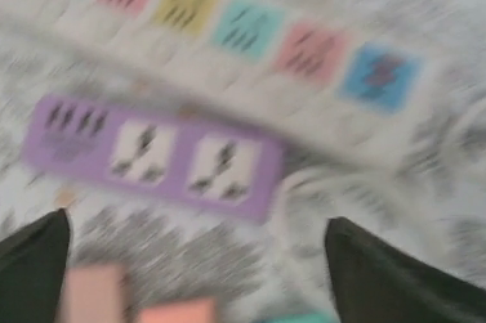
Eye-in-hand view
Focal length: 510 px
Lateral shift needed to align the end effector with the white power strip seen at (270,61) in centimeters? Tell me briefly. Just about 4.1 centimeters right.
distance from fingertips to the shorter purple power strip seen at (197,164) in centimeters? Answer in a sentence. It's 14.7 centimeters.
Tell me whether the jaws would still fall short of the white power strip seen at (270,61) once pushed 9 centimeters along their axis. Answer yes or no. yes
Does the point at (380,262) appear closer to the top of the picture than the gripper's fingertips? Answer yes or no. No.
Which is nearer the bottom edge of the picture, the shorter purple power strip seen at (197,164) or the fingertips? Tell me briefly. The fingertips are closer to the bottom edge than the shorter purple power strip seen at (197,164).
